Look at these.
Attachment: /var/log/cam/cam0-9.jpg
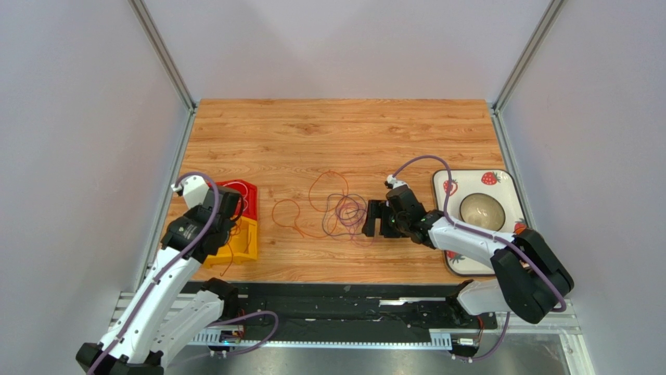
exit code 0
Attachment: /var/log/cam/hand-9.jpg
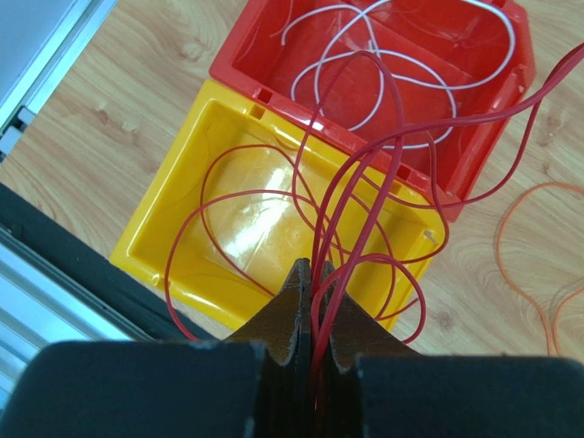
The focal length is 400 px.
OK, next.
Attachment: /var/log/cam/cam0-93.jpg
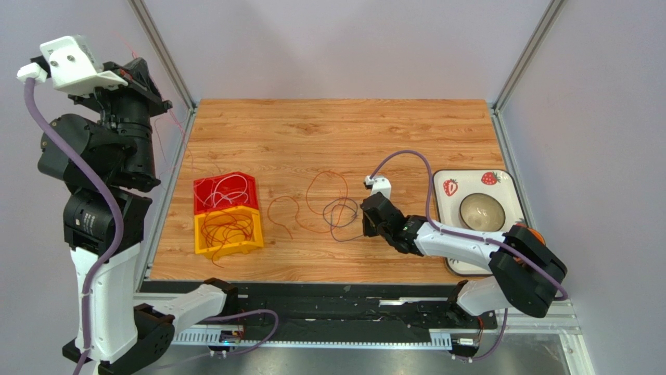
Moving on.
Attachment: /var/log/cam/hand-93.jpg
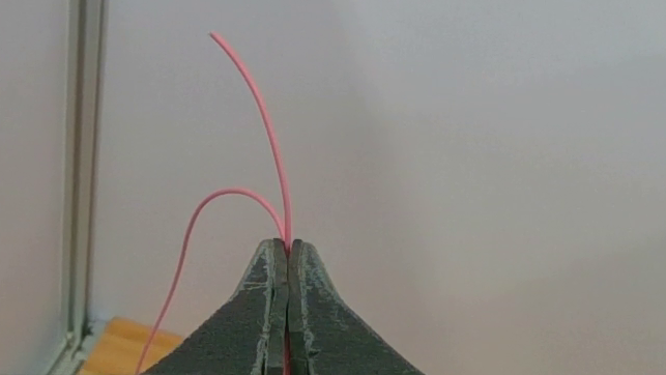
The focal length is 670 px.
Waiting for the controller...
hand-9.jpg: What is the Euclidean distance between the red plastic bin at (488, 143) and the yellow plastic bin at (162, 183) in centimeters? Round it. about 21 centimeters
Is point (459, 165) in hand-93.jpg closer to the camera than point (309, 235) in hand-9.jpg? no
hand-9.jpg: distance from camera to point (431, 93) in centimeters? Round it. about 29 centimeters
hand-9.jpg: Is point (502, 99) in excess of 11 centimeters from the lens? yes
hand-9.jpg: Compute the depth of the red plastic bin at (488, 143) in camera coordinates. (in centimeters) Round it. about 26 centimeters
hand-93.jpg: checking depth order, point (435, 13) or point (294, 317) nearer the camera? point (294, 317)
